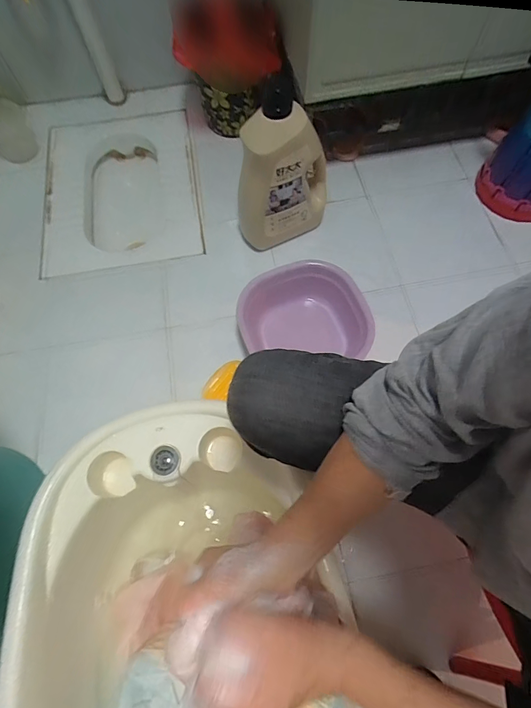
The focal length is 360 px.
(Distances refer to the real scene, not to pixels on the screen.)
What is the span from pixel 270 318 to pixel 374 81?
51.4 centimetres

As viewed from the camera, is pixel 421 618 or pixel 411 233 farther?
pixel 411 233

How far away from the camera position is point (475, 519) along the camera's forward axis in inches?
14.45

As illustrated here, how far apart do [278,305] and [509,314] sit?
2.101ft

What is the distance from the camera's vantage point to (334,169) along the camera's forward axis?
0.983 metres

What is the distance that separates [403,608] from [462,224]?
3.103 ft

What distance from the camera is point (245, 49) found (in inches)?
30.08

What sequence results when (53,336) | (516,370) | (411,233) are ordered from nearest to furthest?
1. (516,370)
2. (53,336)
3. (411,233)

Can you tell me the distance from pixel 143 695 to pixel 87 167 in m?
1.182

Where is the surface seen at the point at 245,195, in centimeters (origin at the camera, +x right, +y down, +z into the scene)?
(-4.6, -36.1, 81.9)

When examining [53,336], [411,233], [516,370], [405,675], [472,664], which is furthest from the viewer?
[411,233]

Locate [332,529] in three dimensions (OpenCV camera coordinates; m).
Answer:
(0.057, 0.149, 0.305)

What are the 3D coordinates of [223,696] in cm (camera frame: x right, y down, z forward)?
(-2.8, 23.0, 24.2)

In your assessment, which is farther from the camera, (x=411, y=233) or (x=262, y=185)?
(x=411, y=233)

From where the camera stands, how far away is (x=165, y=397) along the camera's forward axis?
940mm

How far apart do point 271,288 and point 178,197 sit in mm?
419

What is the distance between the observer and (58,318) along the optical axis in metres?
0.889

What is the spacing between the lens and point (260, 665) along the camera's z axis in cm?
25.2

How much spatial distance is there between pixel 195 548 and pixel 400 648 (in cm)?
39.3

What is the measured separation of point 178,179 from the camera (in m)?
1.020

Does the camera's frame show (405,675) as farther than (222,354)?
No

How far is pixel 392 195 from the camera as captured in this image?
981 millimetres

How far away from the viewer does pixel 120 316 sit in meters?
0.910
